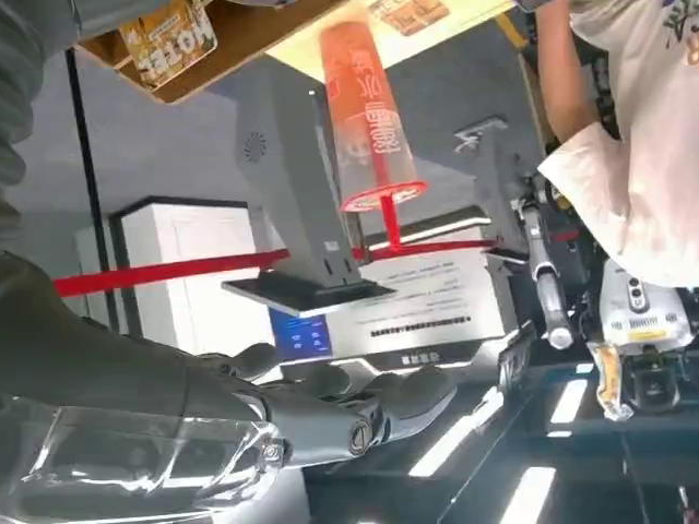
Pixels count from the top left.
- Guess how far point column 354, row 78 is from the lens. Measure in m. No need to be exact.
- About 0.5 metres from the camera.
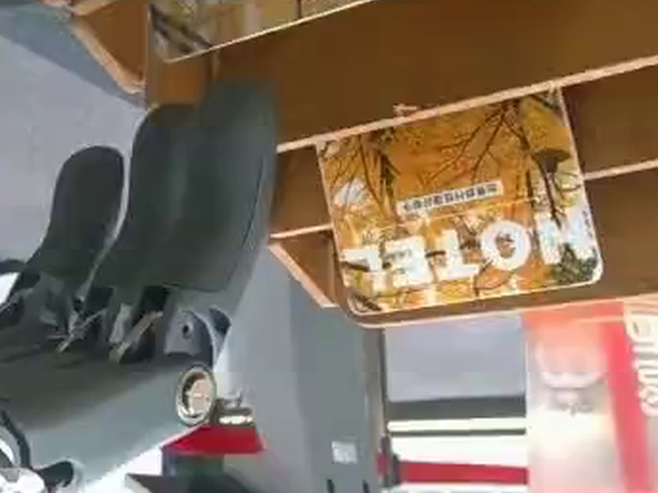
- Guess how far point column 296, row 137 is from the lens. Measure in m. No need to be exact.
- About 0.2 metres from the camera.
